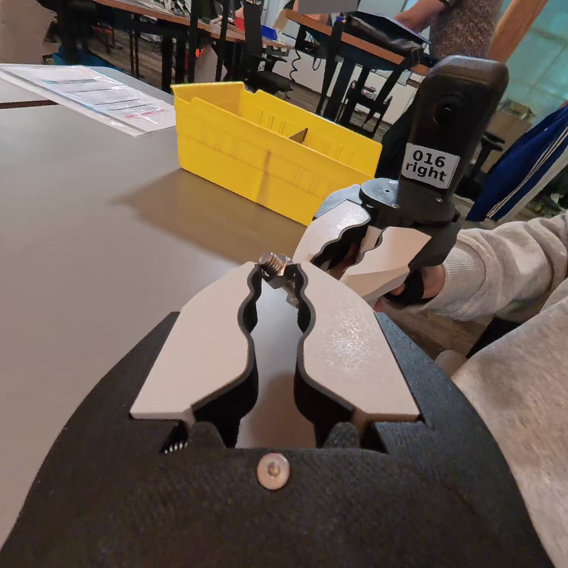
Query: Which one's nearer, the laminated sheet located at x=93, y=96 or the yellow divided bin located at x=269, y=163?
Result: The yellow divided bin
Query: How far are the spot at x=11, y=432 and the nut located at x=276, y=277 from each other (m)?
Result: 0.169 m
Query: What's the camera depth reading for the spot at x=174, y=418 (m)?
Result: 0.062 m
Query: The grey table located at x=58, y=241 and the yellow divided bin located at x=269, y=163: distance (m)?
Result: 0.250 m
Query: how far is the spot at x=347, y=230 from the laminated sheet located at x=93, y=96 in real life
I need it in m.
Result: 0.603 m
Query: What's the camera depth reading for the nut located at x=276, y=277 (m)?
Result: 0.138 m
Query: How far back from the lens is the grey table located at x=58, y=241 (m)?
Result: 0.248 m
